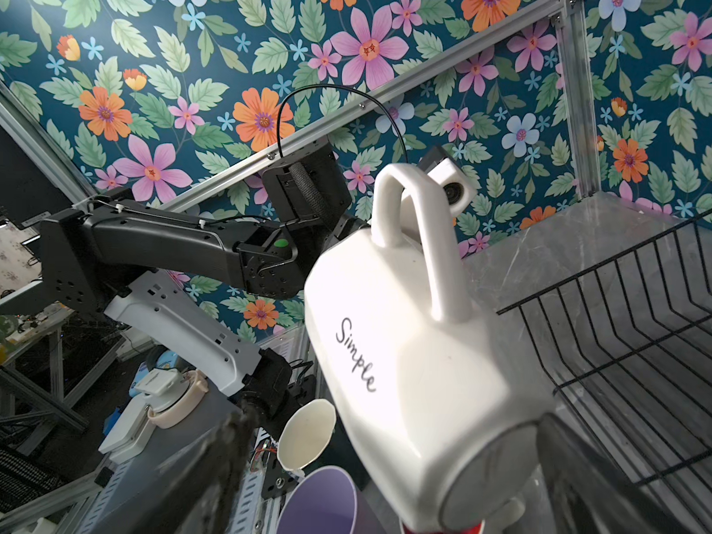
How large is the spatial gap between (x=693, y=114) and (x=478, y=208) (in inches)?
15.62

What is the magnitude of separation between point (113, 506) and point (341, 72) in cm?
92.0

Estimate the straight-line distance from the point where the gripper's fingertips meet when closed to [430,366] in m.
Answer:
0.023

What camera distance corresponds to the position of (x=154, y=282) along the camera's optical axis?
0.435 m

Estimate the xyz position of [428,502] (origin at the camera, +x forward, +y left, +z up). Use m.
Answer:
(0.090, -0.022, -0.066)

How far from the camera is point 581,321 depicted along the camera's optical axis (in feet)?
1.400

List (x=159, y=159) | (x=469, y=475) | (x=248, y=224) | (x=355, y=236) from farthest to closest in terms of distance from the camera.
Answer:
(x=159, y=159) → (x=248, y=224) → (x=355, y=236) → (x=469, y=475)

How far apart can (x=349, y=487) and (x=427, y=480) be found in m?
0.257

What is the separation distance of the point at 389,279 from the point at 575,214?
692 millimetres

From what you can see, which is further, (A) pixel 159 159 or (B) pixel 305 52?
(A) pixel 159 159

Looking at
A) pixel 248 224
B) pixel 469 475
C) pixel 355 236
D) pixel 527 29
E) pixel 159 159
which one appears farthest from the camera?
pixel 159 159

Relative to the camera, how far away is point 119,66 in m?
0.606

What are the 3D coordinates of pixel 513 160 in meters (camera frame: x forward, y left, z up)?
(0.675, -0.380, 0.239)

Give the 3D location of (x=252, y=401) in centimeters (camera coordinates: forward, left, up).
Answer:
(46.6, 14.9, -18.5)

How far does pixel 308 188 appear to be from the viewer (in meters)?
0.276

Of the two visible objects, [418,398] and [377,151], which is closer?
[418,398]

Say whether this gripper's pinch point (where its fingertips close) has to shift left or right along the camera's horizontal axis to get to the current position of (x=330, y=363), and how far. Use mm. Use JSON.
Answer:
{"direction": "left", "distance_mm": 19}

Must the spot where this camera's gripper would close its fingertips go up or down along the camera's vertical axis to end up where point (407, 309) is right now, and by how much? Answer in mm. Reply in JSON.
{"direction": "up", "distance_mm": 33}

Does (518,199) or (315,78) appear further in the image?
(518,199)

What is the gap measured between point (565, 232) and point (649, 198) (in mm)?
165

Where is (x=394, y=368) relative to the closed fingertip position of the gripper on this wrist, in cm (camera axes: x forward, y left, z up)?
(0.5, -0.4, 1.6)

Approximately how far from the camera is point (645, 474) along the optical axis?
0.272m

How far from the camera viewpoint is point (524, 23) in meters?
0.534

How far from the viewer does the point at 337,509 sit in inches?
12.85

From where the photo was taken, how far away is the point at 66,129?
0.652 m

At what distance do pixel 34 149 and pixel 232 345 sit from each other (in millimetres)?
557

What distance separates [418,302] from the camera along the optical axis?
112 mm
